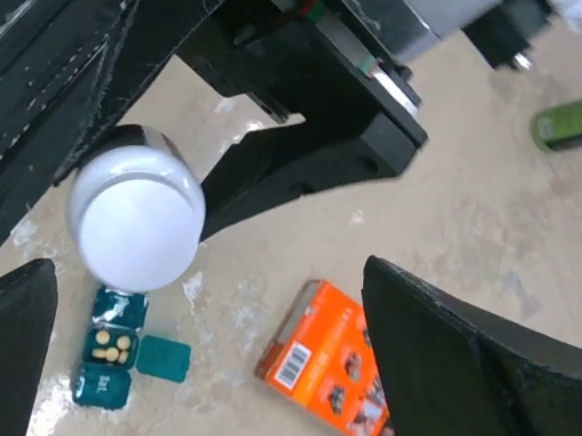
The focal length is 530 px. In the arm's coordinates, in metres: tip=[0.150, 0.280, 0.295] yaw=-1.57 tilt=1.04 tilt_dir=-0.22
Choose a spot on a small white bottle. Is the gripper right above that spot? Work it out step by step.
Small white bottle: at (136, 211)
Going straight down, the gripper lands at: (182, 269)
Offset right in the image ~ -0.016 m
Offset up in the image ~ 0.018 m
Image right, in the arm's axes = (cos(yaw), sin(yaw)) = (cos(-1.57), sin(-1.57)) = (0.001, -1.000)
Image up, in the arm's axes = (-sin(yaw), cos(yaw)) = (1.000, 0.001)
Move = offset right * image right + offset up * image up = -0.016 * (0.001, -1.000) + 0.018 * (1.000, 0.001) = (0.018, 0.016) m
Target = tip + move = (0.150, 0.280) + (0.018, 0.016) = (0.168, 0.296) m
Length of the move = sqrt(0.018**2 + 0.016**2) = 0.024 m
Lined up (within 0.02 m)? 0.024 >= 0.02, so no
